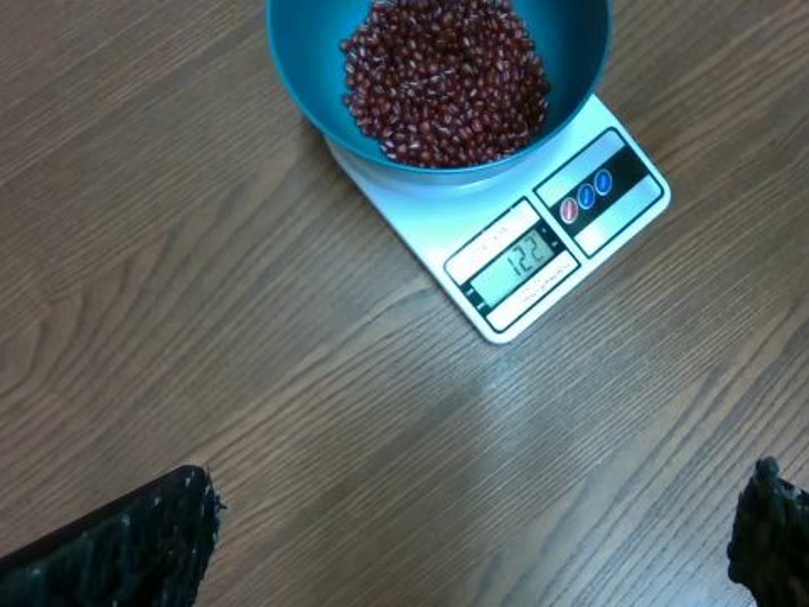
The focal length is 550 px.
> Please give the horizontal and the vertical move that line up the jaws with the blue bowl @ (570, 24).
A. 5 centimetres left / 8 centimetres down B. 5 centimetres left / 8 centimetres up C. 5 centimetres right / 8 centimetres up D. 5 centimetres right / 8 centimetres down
C
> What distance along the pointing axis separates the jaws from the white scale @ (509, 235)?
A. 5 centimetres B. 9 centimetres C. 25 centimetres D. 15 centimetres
C
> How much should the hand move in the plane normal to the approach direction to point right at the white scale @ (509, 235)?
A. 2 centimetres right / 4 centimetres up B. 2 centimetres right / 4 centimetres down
B
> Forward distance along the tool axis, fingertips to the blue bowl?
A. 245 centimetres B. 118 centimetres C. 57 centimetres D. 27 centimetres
D
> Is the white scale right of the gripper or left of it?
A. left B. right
B
